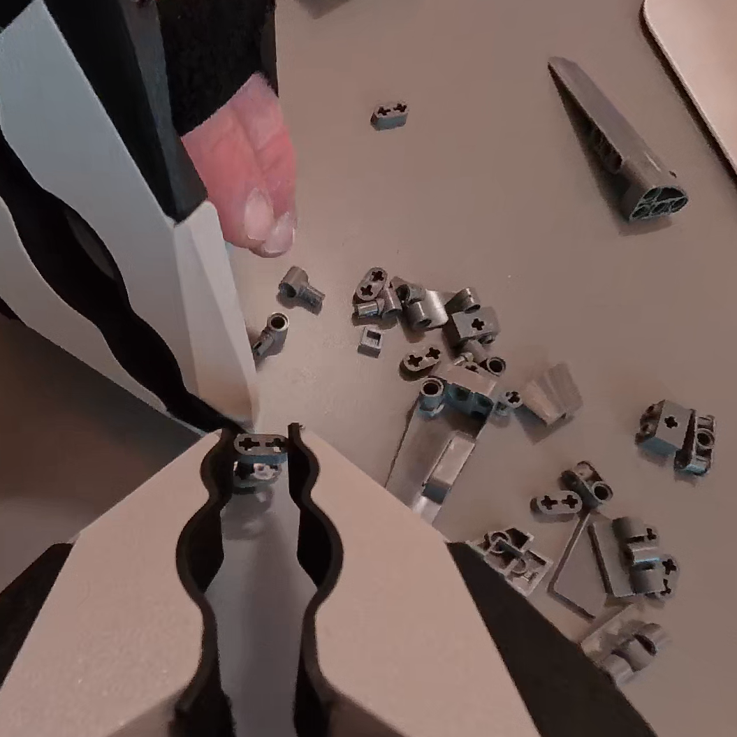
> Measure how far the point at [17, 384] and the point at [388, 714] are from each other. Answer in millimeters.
159
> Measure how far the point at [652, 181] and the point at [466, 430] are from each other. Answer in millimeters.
125
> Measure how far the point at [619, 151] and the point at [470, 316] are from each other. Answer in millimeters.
101
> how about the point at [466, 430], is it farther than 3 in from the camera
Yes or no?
yes
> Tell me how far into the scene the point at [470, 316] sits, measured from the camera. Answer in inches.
8.4
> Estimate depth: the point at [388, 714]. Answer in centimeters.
6.1
